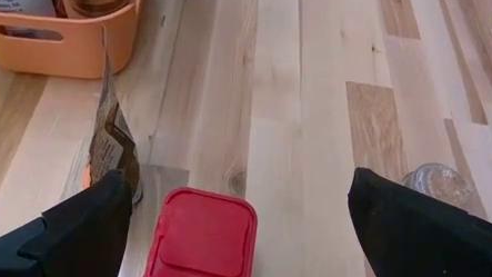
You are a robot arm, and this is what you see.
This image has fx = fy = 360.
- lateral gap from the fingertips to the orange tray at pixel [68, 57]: 11.7 cm left
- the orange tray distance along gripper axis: 18.1 cm
